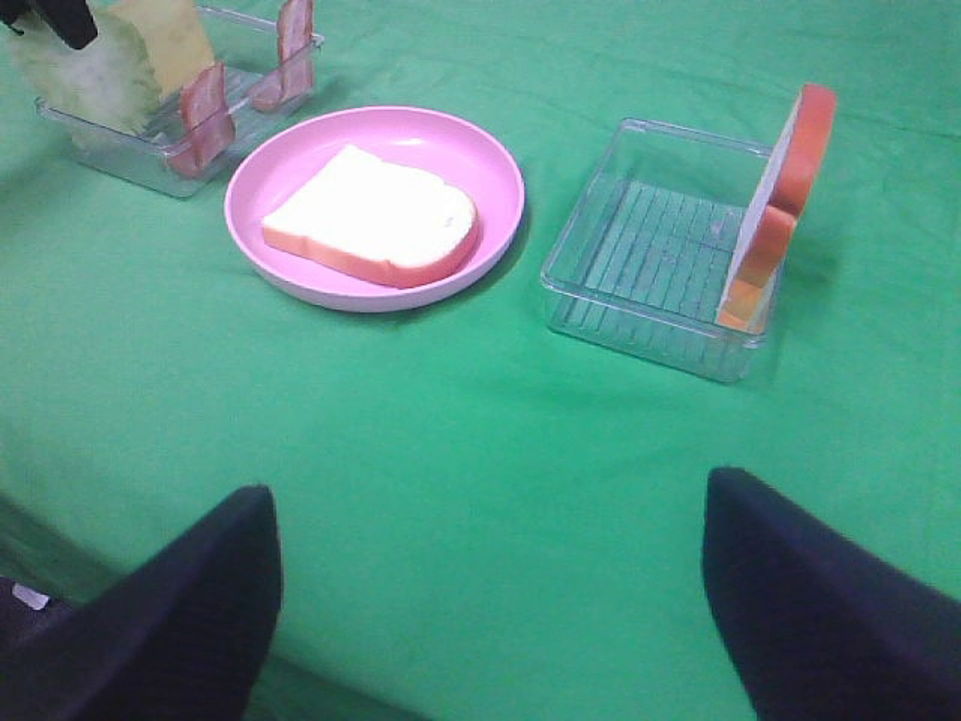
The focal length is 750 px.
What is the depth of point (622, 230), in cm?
54.0
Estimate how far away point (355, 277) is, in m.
0.498
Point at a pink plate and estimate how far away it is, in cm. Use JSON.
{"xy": [442, 143], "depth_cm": 58.8}
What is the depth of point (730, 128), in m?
0.627
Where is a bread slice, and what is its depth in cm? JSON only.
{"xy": [385, 224], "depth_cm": 50.1}
